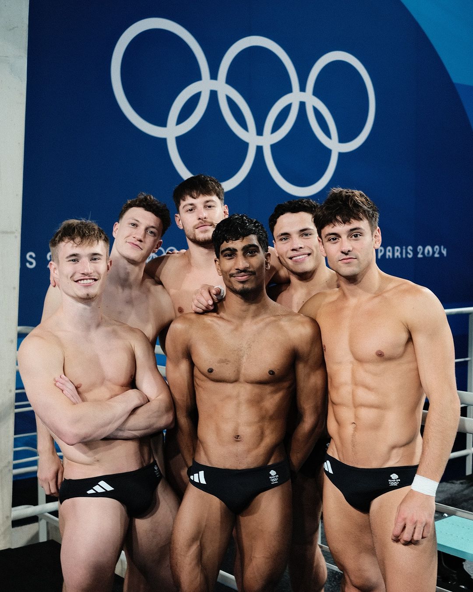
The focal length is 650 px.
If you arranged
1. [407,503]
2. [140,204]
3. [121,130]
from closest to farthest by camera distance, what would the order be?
1. [407,503]
2. [140,204]
3. [121,130]

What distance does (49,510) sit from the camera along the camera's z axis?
4453 millimetres

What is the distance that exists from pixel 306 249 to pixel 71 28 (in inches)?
131

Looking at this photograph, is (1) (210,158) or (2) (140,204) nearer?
(2) (140,204)

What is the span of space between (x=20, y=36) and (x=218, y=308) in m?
2.48

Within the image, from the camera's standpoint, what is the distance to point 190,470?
9.57 feet

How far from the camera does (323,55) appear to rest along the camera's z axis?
7457 mm

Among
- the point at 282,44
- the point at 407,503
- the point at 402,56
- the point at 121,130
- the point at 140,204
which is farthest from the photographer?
the point at 402,56

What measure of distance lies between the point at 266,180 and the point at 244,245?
4.35 meters

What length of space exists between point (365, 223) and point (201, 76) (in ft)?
13.7

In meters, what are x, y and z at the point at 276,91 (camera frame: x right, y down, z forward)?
(0.43, -2.19, 7.02)

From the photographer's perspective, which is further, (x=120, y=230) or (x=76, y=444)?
(x=120, y=230)

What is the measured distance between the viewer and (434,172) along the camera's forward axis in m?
8.86

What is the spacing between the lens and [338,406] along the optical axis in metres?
2.75

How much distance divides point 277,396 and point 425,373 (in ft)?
2.11

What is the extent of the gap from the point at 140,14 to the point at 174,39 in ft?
1.33

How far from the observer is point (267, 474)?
9.21 ft

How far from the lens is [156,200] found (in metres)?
3.51

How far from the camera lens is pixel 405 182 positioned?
8453mm

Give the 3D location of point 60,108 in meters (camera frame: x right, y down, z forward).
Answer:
(-1.46, -1.55, 5.43)

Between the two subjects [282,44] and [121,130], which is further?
[282,44]

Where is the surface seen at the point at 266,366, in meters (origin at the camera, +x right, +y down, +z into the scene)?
(0.13, 0.30, 2.79)

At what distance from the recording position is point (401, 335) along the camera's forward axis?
2582 millimetres
